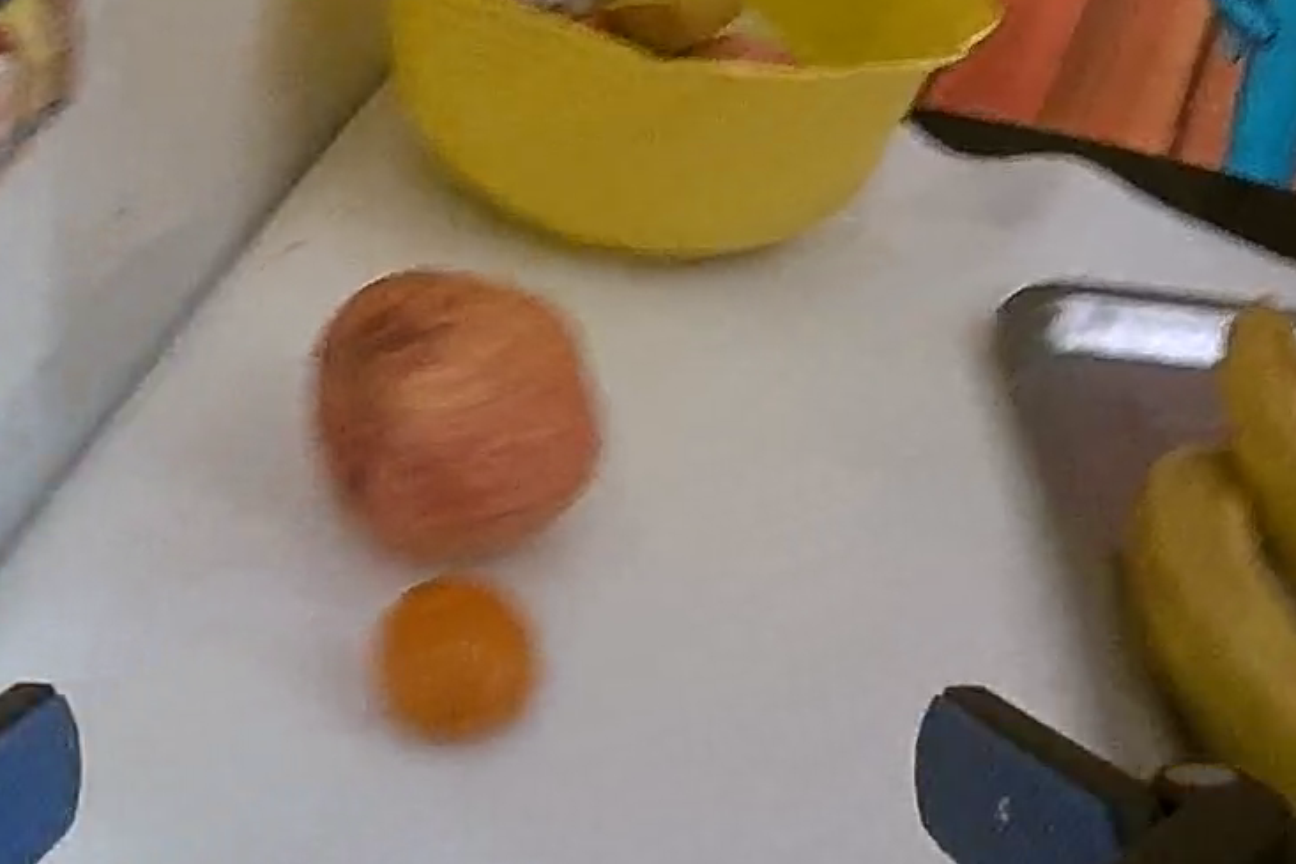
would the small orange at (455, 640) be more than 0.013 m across yes
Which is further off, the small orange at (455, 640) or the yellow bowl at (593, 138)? yellow bowl
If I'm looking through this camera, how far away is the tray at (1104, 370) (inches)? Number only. 15.4
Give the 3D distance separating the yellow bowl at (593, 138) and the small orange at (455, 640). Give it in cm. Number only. 16.1
